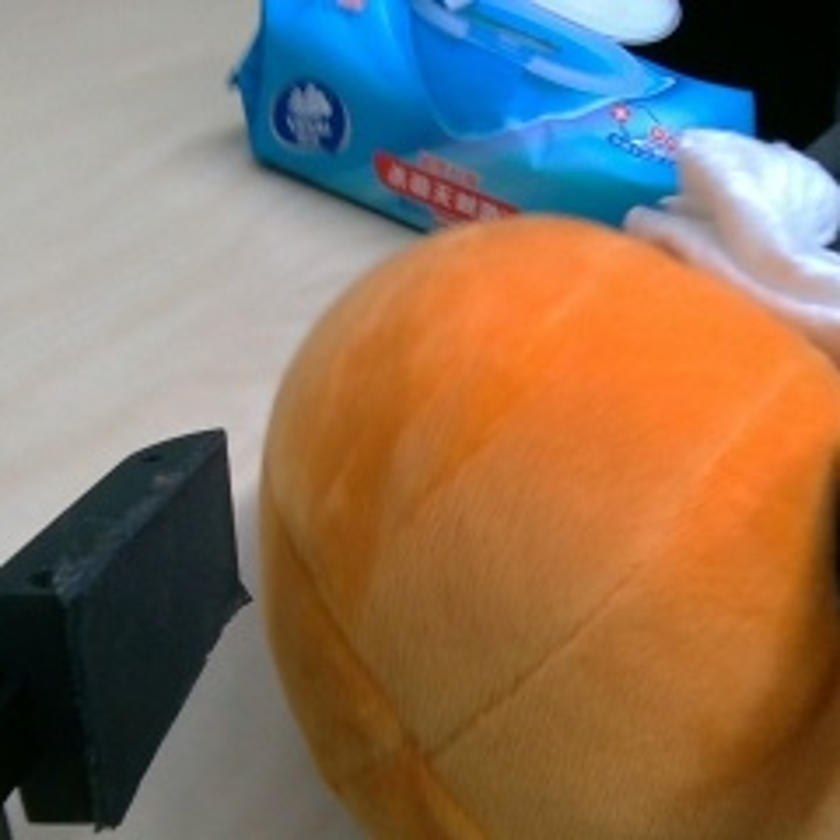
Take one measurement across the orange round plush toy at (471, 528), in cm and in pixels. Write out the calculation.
Physical span ≈ 7.2 cm
Edges: (264, 528), (834, 528)
Span in pixels = 834 − 264 = 570 px
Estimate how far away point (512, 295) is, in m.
0.093
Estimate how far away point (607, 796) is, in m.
0.079
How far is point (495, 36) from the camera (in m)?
0.284
